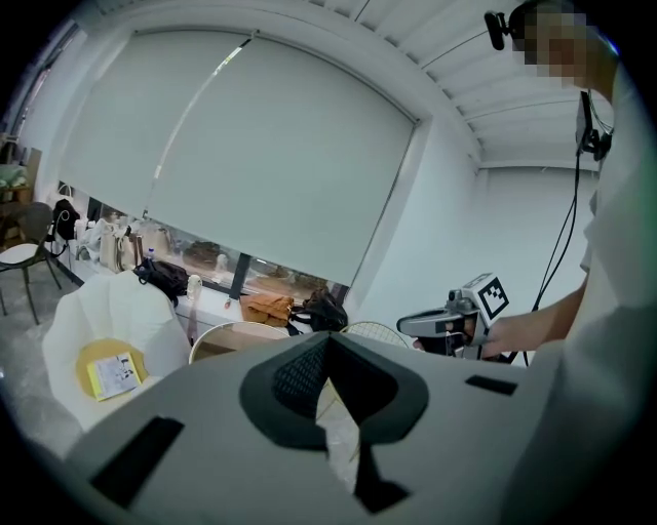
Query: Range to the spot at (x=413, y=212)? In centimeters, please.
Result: 113.2
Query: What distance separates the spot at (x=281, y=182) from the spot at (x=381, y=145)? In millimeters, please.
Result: 922
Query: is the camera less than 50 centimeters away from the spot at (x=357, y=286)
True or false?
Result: False.
